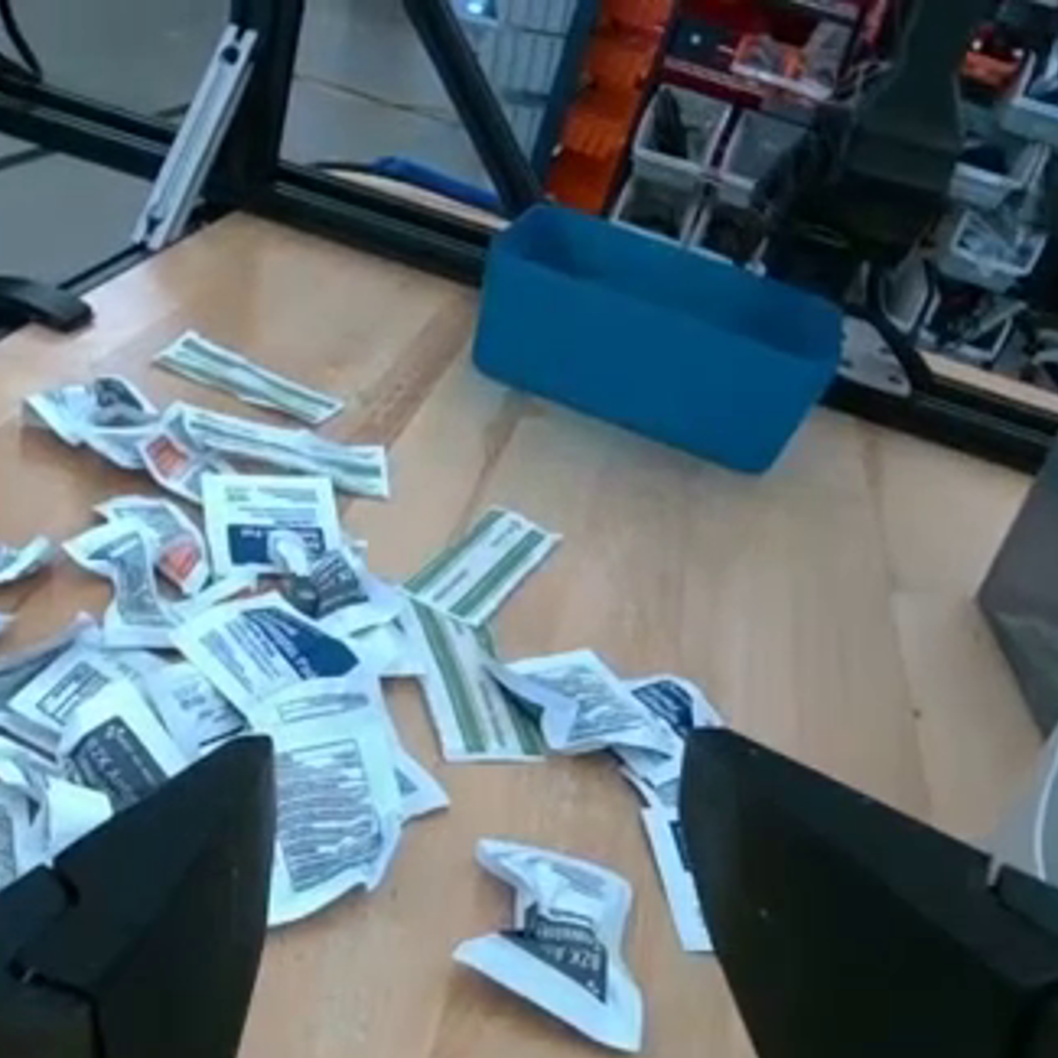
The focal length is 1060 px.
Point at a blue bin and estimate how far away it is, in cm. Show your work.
Position in the image: (633, 330)
Opposite edges: (485, 274), (817, 398)
Size in pixels = √((817 − 485)² + (398 − 274)²) = 354 px
True size ≈ 17.7 cm
Distance = focal length × true size / size in pixels = 1060 × 17.7 / 354 = 53.0 cm
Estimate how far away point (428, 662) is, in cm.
36.3
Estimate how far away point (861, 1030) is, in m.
0.073
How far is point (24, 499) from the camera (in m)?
0.391
